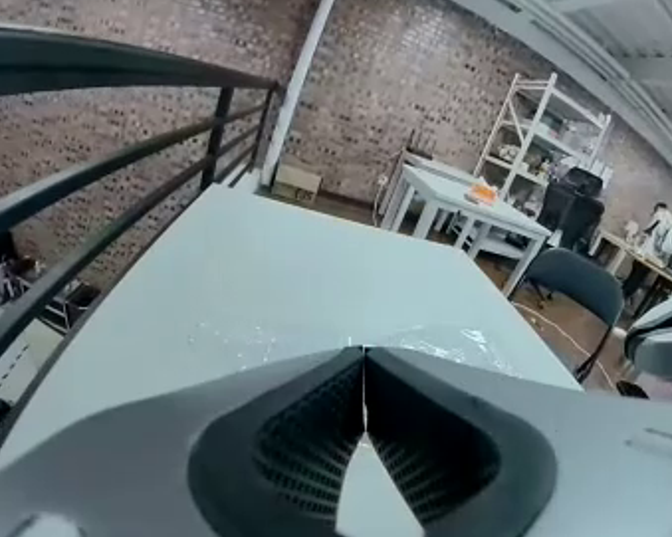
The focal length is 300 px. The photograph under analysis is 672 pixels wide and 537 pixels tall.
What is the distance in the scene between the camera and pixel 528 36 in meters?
2.072

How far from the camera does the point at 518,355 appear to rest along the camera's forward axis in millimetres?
392

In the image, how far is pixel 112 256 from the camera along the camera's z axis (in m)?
2.823

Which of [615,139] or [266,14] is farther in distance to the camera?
[615,139]

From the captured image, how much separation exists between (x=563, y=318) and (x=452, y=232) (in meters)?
1.458

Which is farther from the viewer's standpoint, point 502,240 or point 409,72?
point 502,240

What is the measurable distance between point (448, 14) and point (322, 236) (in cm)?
292.5

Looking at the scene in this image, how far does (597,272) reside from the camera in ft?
3.128

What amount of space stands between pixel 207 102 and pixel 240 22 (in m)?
0.768

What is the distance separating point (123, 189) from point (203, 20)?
1781 mm

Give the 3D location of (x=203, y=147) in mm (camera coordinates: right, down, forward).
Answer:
(-1267, -1082, 2544)

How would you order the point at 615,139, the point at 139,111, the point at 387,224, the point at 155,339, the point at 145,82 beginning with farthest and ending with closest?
the point at 615,139 > the point at 139,111 > the point at 387,224 > the point at 145,82 > the point at 155,339

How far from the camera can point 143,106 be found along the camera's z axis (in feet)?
7.379

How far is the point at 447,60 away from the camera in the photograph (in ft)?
7.440

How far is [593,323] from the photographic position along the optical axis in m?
2.357

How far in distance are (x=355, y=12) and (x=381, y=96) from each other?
0.804m

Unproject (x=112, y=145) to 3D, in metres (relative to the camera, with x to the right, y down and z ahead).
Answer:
(-2.198, -1.071, 2.394)

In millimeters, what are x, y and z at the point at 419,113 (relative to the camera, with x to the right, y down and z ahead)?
(797, -1474, 2541)

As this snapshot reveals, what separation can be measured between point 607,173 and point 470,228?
8.026 feet

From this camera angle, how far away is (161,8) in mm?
1804

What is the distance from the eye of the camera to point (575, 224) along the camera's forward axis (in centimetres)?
195.0

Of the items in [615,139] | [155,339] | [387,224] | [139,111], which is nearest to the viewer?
[155,339]

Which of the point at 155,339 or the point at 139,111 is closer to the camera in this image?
the point at 155,339
